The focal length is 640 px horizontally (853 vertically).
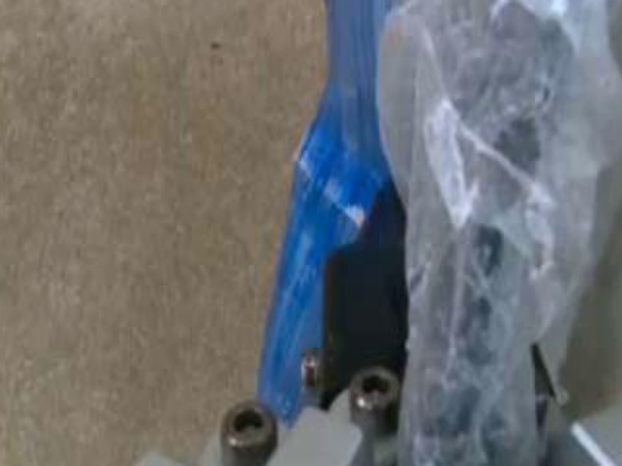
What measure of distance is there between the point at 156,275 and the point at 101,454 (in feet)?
0.279

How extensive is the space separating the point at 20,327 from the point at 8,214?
54 mm

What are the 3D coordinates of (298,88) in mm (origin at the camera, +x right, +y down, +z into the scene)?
(-8, -73, 431)

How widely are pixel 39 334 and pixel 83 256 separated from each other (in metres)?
0.043

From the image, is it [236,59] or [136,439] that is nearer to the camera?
[136,439]

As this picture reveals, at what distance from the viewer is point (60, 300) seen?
0.390 m

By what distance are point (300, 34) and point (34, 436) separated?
25.4 centimetres

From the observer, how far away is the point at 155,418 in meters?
0.381

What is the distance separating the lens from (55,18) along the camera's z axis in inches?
16.78

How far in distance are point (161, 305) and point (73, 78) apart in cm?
12.8

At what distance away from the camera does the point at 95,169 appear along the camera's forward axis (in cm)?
40.8

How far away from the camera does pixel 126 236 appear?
1.316 feet

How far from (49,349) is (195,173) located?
11.8 centimetres

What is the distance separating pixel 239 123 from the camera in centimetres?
42.2

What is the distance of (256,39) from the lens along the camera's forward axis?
435 millimetres

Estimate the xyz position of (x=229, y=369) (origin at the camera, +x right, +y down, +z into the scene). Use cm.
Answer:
(-5.0, 6.3, 39.0)

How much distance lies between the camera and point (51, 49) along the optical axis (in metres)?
0.422

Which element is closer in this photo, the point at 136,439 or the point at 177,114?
the point at 136,439

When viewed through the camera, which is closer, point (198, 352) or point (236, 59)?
point (198, 352)

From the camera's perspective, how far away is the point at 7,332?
384 mm

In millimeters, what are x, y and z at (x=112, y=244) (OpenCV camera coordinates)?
(-123, 6, 400)
